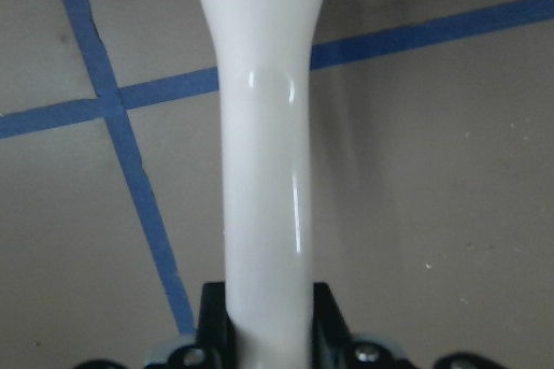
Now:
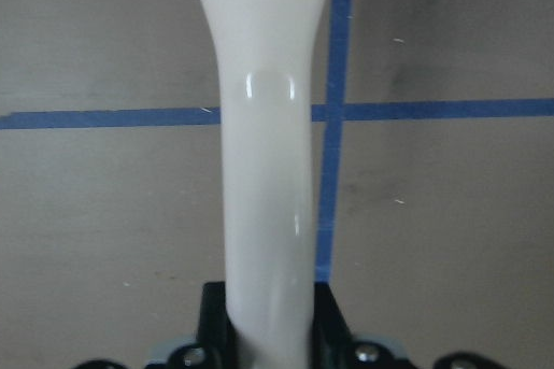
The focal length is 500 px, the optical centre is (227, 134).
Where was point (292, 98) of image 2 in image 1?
moved
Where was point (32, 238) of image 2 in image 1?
hidden
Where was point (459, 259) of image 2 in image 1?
out of view
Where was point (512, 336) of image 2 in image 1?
out of view
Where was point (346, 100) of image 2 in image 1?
out of view
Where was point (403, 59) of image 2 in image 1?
out of view
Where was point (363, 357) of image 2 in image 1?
on the gripper
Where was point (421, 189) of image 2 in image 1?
out of view
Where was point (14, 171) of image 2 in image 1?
hidden
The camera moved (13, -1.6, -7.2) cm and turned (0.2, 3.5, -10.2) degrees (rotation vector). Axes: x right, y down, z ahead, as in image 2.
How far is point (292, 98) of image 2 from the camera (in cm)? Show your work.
Match in image 1: it moved, so can't triangulate
Estimated depth ≈ 12.4 cm
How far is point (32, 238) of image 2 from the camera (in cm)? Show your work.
Match in image 1: hidden, so can't triangulate
Estimated depth ≈ 30.3 cm
